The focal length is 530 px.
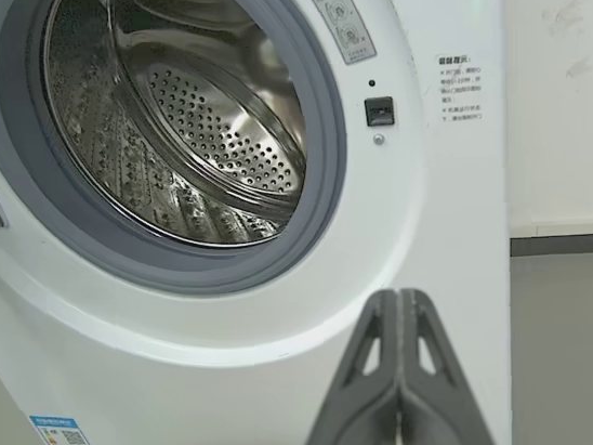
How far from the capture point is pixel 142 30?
2.878 feet

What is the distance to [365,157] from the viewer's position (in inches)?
17.85

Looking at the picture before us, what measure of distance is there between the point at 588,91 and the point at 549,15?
0.148 metres

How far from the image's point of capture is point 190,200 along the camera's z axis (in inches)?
34.23

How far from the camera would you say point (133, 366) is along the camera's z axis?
2.050 feet

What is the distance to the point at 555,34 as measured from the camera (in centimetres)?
87.7

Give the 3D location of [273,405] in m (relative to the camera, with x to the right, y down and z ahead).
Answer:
(-0.028, 0.206, 0.597)

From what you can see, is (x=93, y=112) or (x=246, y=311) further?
(x=93, y=112)

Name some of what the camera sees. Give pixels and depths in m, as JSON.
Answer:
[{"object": "machine", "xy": [221, 355], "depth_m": 0.591}]

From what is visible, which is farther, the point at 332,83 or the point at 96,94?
the point at 96,94

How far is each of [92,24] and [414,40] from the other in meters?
0.612

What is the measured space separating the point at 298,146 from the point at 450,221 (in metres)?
0.461

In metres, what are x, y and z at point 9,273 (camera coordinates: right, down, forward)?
(-0.304, 0.057, 0.621)

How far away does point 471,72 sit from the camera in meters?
0.379

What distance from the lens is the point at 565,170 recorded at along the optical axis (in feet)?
3.154

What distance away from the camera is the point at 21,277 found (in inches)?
24.57

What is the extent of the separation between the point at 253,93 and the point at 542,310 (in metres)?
0.617

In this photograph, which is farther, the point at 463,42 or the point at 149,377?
the point at 149,377
